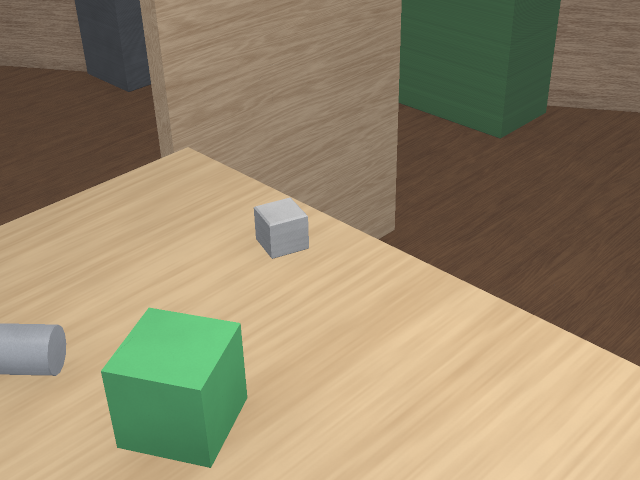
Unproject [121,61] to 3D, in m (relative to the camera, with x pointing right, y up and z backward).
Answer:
(-0.636, 0.572, -2.715)

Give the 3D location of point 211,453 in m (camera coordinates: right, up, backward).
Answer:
(-0.050, -0.099, -0.393)

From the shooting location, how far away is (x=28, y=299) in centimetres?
51.0

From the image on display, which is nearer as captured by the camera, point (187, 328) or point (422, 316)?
point (187, 328)

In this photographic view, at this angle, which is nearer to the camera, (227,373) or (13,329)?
(227,373)

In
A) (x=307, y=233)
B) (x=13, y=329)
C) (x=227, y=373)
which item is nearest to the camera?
(x=227, y=373)

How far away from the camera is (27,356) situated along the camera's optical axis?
1.432ft

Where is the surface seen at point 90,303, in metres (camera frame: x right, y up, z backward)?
(-0.137, -0.038, -0.505)

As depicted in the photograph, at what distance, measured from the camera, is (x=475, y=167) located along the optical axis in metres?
2.28

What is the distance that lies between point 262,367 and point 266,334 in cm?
2.8

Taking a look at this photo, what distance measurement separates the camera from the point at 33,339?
43.8 centimetres

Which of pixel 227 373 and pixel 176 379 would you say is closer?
pixel 176 379

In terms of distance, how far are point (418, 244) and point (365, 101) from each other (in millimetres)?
388

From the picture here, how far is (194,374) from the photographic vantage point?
1.239ft

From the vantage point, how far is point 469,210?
2.09 m

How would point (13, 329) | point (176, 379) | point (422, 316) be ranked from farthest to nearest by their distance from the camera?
point (422, 316) > point (13, 329) > point (176, 379)

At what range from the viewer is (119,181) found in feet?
2.08

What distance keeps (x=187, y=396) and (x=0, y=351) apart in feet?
0.41

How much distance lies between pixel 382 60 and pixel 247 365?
4.505 feet

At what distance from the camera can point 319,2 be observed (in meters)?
1.55

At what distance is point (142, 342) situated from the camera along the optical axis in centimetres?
39.7

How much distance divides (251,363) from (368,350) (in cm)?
6.4

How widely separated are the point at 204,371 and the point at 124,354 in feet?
0.13
